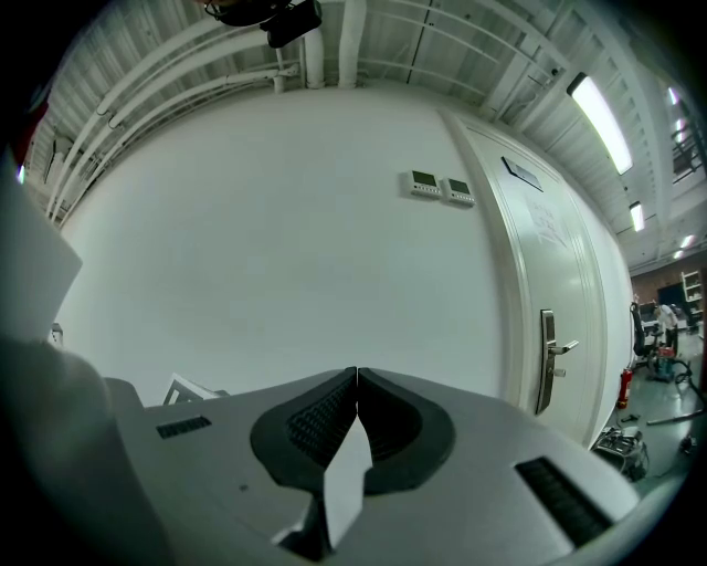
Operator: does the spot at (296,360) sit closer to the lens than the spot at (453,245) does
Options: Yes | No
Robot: Yes
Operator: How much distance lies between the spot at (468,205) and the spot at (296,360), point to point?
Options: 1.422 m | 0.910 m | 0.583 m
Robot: 0.583 m
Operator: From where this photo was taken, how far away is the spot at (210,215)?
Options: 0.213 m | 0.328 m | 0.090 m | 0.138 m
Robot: 0.328 m
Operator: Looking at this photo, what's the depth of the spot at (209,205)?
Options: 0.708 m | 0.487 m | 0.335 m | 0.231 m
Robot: 0.335 m
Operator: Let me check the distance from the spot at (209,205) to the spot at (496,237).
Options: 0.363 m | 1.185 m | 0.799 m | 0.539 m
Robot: 0.799 m
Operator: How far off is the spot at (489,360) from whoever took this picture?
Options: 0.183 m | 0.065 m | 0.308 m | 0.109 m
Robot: 0.308 m
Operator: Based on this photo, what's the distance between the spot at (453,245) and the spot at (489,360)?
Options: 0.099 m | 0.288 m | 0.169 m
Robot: 0.288 m
